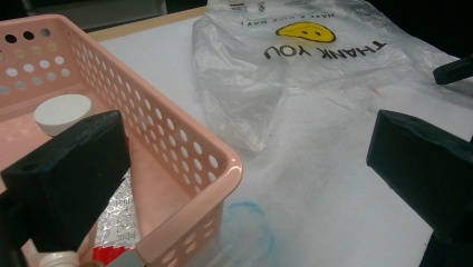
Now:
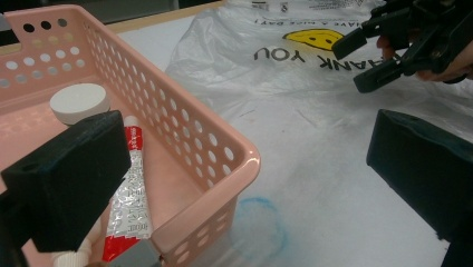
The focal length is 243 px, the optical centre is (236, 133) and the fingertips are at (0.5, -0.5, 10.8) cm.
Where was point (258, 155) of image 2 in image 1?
[240, 163]
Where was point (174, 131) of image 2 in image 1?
[161, 140]
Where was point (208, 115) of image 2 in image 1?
[191, 124]
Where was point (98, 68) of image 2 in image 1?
[84, 77]
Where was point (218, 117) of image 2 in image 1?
[201, 126]
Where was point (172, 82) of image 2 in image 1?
[155, 92]
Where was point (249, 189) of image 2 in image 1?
[235, 195]
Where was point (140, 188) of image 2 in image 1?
[127, 197]
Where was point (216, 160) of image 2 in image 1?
[202, 168]
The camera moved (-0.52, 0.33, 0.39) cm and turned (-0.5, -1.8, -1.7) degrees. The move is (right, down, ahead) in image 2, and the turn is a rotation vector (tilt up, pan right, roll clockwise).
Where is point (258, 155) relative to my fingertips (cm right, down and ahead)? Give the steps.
In image 1: (240, 163)
Lens distortion: small
Without the rotation = (240, 163) rotated by (0.5, 1.8, 1.7) degrees = (247, 161)
Parallax in x = 247 − 258 = -11 px
Pixels from centre = 247 − 236 = 11 px
Depth = (focal length × move right − pixels from centre × move ahead) ÷ parallax = (243 × (-0.52) − 11 × 0.39) ÷ (-11) = (-126.36 − 4.29) ÷ (-11) = -130.65 ÷ (-11) = 11.9 cm
Right of the camera = (x − centre x) × depth ÷ focal length = (258 − 236) × 11.9 ÷ 243 = 1.1 cm
Down from the camera = (y − centre y) × depth ÷ focal length = (155 − 133) × 11.9 ÷ 243 = 1.1 cm
From the fingertips = (right, down, depth) − fingertips = (1.1, 1.1, 11.9) − (0.5, -0.5, 10.8) = (0.6, 1.6, 1.1) cm
Between the fingers? maybe
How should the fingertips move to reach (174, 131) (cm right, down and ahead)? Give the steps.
In image 1: (161, 140)
Lens distortion: small
Without the rotation = (161, 140) rotated by (0.5, 1.8, 1.7) degrees = (169, 136)
Parallax in x = 169 − 174 = -5 px, too small to triangulate
Estimated depth ≈ 19.3 cm
Right of the camera = (x − centre x) × depth ÷ focal length = (174 − 236) × 19.3 ÷ 243 = -4.9 cm
Down from the camera = (y − centre y) × depth ÷ focal length = (131 − 133) × 19.3 ÷ 243 = -0.2 cm
From the fingertips = (right, down, depth) − fingertips = (-4.9, -0.2, 19.3) − (0.5, -0.5, 10.8) = (-5.4, 0.3, 8.5) cm
Between the fingers? no
